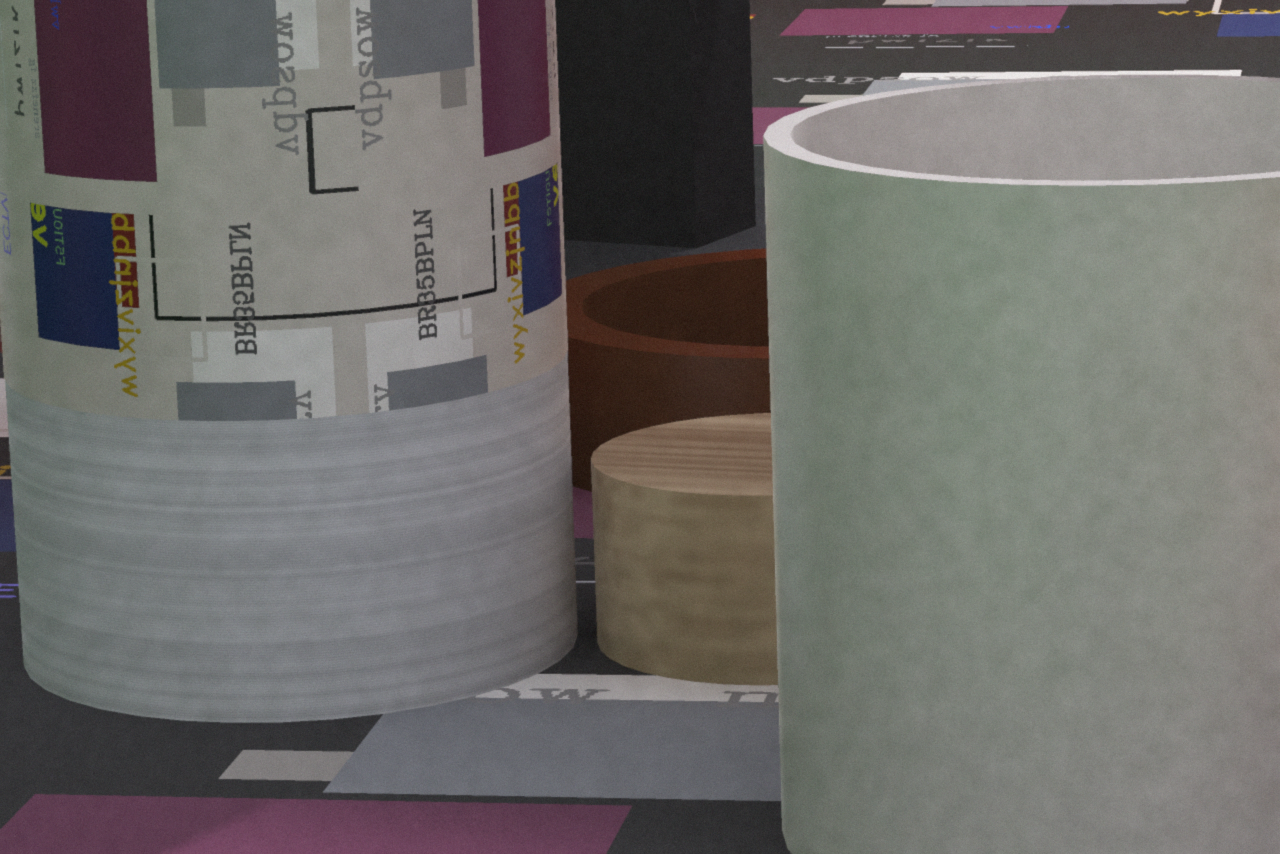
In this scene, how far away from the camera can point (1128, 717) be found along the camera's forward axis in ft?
1.548

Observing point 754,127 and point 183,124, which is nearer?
point 183,124

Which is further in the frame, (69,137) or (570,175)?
(570,175)

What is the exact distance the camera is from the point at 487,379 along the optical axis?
0.571m

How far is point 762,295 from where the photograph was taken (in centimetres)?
74.6

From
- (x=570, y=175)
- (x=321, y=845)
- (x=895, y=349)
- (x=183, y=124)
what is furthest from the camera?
(x=570, y=175)

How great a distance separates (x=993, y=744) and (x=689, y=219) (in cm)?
36.5

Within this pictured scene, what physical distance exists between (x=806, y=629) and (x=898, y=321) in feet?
0.138

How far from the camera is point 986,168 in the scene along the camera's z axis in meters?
0.534

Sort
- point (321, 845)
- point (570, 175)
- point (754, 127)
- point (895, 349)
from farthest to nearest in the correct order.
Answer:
point (754, 127)
point (570, 175)
point (321, 845)
point (895, 349)

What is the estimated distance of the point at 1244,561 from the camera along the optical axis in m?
0.469

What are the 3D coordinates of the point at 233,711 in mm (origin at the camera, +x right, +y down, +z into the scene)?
(-53, 37, 568)

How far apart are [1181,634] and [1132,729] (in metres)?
0.012

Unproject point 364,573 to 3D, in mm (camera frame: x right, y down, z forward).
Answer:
(-35, 19, 566)

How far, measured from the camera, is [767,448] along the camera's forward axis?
598 millimetres

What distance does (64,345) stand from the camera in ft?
1.863

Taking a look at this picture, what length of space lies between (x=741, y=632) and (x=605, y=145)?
27.5 cm

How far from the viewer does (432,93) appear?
558mm

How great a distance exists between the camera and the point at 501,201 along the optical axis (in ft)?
1.867

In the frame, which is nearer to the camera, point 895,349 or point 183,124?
point 895,349

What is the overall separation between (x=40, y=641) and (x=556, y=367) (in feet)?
0.255

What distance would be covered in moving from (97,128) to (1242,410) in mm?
165

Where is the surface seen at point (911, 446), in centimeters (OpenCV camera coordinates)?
(2.9, 0.2, 47.5)
